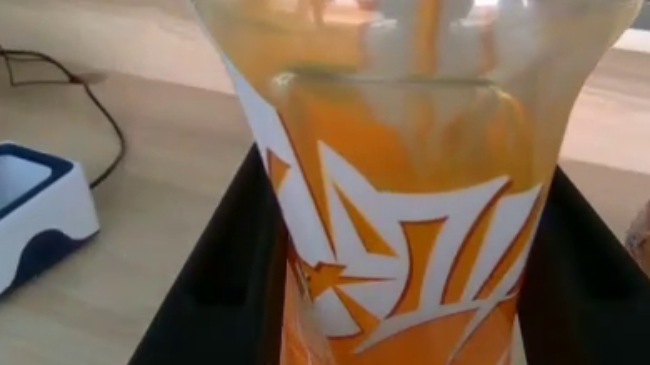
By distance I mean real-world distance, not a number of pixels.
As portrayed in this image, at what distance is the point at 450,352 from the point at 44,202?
1.273 ft

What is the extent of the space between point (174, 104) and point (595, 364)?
68.0cm

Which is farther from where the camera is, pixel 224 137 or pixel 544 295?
pixel 224 137

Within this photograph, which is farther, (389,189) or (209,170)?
(209,170)

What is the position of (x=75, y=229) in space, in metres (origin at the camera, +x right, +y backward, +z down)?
(-0.196, -0.447, 0.037)

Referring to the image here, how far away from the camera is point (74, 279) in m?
0.429

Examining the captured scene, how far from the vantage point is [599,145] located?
0.563m

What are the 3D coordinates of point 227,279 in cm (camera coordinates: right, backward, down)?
(-1.5, -8.6, 1.5)

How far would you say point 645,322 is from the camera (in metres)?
0.073

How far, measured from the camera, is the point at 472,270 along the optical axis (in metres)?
0.087

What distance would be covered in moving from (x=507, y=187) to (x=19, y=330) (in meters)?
0.397

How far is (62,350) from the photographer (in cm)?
37.1

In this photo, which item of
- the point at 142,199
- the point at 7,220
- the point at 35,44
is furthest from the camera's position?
the point at 35,44

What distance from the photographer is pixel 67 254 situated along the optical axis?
0.445 m

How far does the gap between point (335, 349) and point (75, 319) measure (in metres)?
0.346

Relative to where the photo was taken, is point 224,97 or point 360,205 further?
point 224,97

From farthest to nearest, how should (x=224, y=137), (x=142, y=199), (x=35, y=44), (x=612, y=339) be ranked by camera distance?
1. (x=35, y=44)
2. (x=224, y=137)
3. (x=142, y=199)
4. (x=612, y=339)

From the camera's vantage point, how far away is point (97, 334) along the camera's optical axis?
38.2 cm

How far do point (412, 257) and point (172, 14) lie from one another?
2.291ft

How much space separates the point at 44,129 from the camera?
0.645 metres

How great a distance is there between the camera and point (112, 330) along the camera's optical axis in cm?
38.5

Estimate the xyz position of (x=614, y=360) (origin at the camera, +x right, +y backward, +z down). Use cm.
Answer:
(3.7, -6.9, 2.3)
